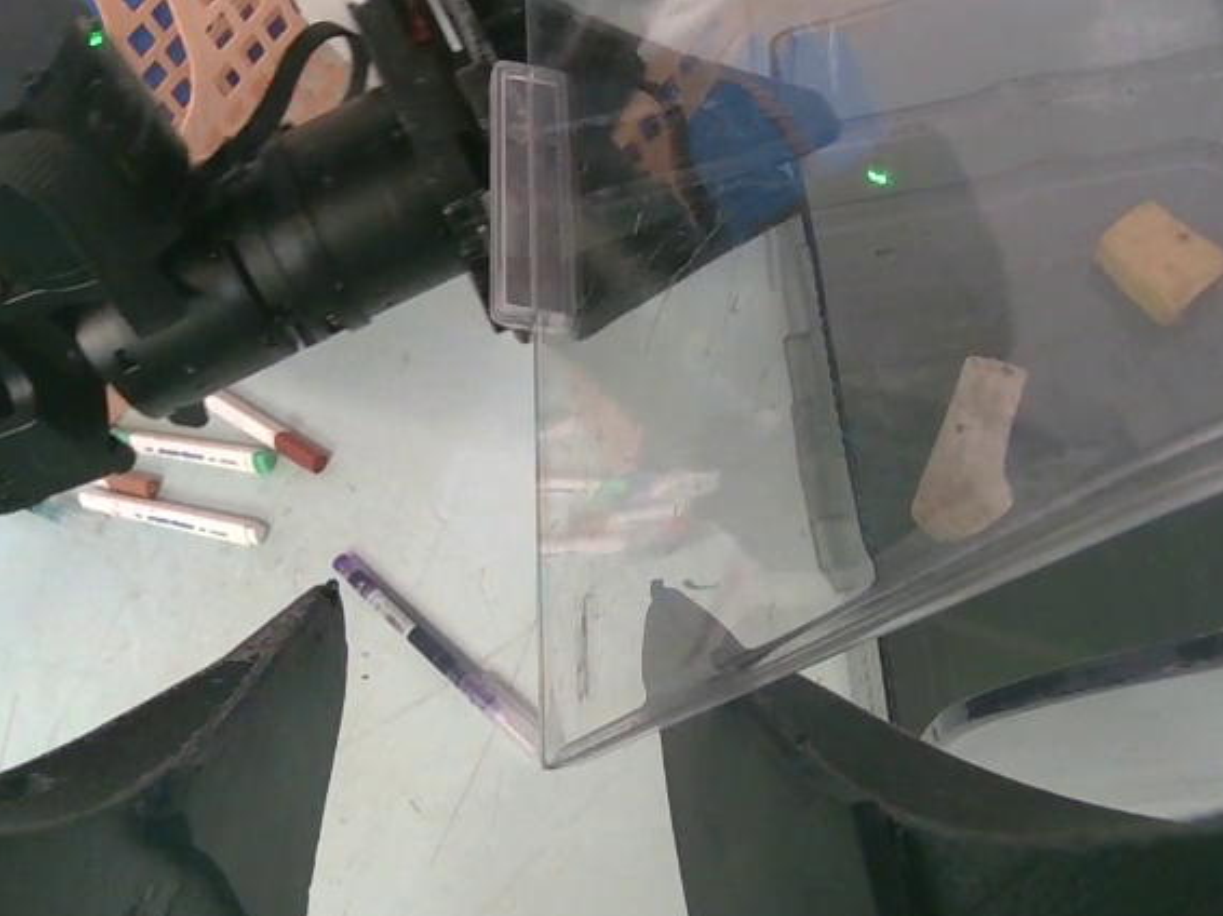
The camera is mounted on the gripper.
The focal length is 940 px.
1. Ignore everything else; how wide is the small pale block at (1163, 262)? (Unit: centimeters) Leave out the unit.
3.3
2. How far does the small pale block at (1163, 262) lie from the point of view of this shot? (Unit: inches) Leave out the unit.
11.3
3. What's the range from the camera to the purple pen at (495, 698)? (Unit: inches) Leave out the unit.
16.5
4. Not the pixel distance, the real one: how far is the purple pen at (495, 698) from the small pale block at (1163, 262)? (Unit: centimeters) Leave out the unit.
29.7
